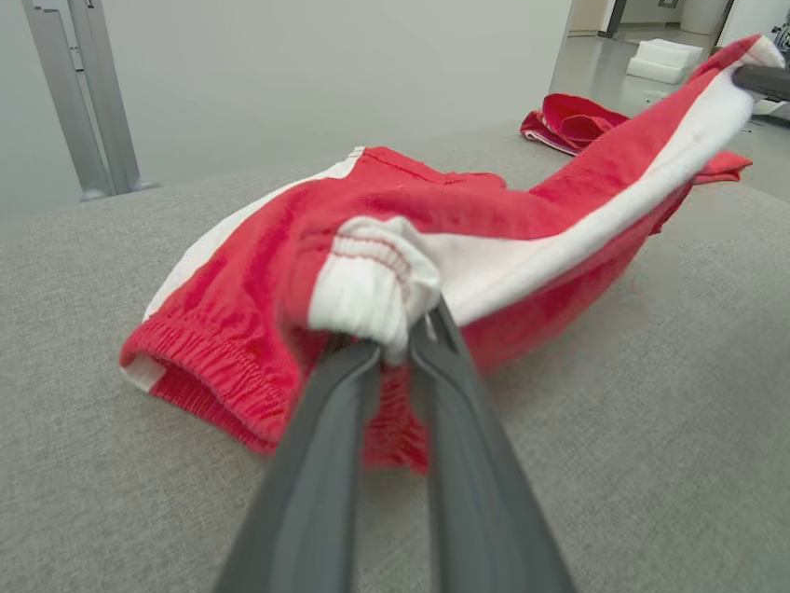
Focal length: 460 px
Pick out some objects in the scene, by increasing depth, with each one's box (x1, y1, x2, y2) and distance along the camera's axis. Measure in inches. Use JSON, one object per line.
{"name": "folded red cloth", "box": [521, 93, 752, 185], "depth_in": 19.2}
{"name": "white foam block", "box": [635, 39, 704, 69], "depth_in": 109.2}
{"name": "white foam block", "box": [627, 57, 688, 84], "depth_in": 113.0}

